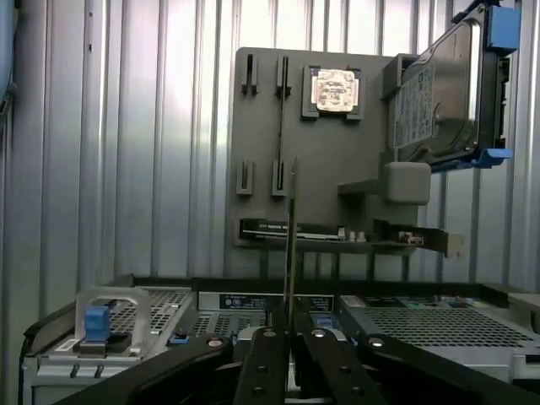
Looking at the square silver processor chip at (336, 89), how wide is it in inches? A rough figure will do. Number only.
2
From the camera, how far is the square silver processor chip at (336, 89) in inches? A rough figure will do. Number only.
14
